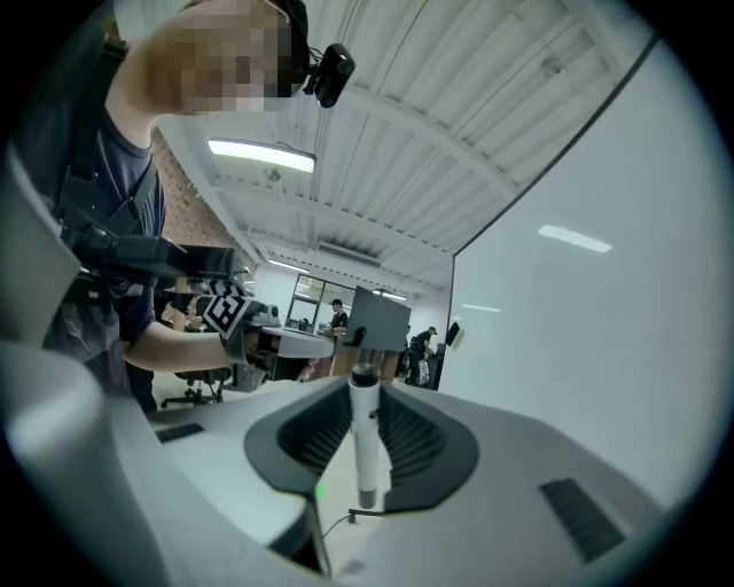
From where the picture was taken, the spot at pixel (375, 354) is about 247.9 centimeters away.
From where the picture was taken, the spot at pixel (382, 338) is about 232.0 centimeters away.
From where the picture was taken, the spot at pixel (263, 330) is about 21.8 centimeters away.
From where the picture was taken, the spot at pixel (249, 343) is about 21.5 centimeters away.
From where the picture was taken, the spot at pixel (255, 376) is about 21.1 centimeters away.
From where the picture was taken, the spot at pixel (516, 310) is about 40.4 centimeters away.
